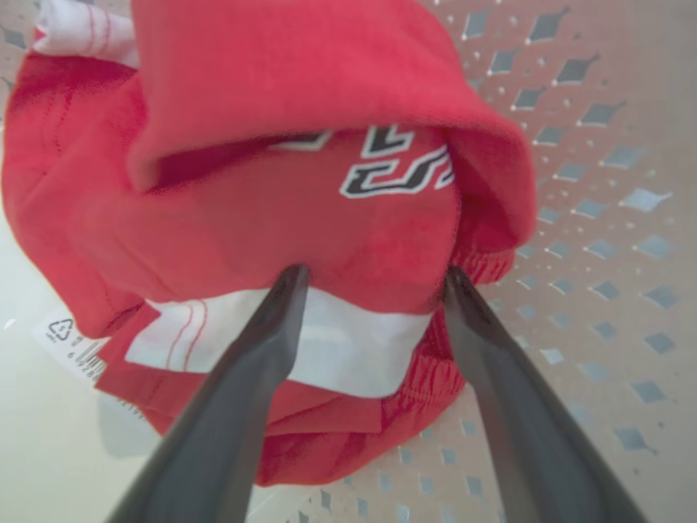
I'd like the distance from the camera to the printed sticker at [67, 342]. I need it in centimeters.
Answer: Its depth is about 15 cm.
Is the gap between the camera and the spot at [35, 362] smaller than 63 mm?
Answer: No.
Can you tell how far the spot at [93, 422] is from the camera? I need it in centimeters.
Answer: Roughly 16 cm.
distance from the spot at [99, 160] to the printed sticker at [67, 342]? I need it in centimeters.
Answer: That's roughly 8 cm.
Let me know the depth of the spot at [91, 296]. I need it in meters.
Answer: About 0.14 m from the camera.
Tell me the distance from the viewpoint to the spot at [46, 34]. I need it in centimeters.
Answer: The camera is 12 cm from the spot at [46, 34].
